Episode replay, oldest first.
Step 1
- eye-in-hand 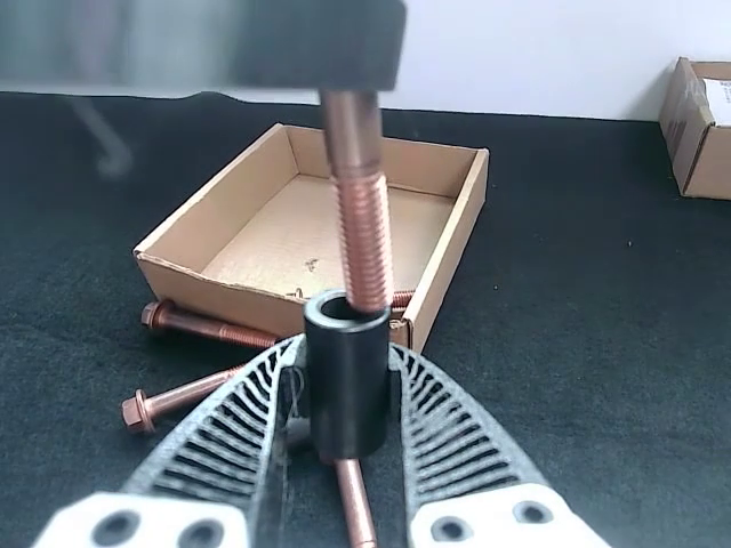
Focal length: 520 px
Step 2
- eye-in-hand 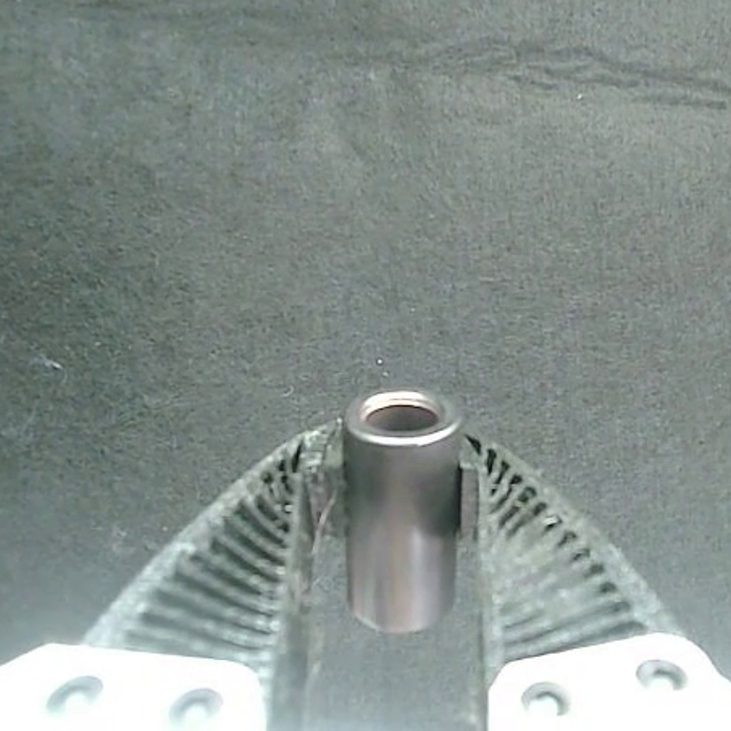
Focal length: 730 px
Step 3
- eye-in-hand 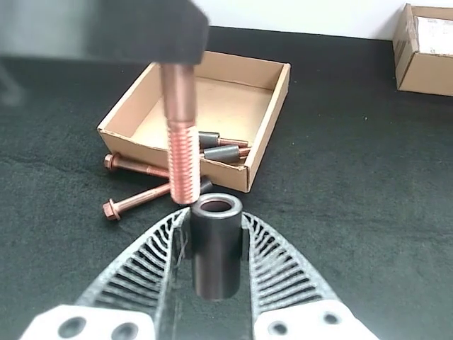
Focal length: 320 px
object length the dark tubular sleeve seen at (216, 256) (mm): 42
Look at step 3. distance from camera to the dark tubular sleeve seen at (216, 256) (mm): 122
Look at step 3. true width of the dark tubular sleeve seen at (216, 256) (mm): 20
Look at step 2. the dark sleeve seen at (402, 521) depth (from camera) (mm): 121
